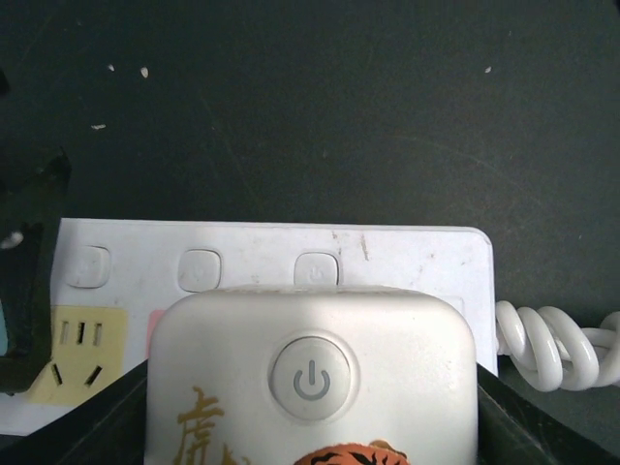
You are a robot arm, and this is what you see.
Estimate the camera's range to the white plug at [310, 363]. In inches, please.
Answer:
About 2.6 in from the camera.
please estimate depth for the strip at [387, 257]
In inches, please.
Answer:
I'd estimate 5.1 in.
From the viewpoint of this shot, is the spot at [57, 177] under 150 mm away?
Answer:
yes
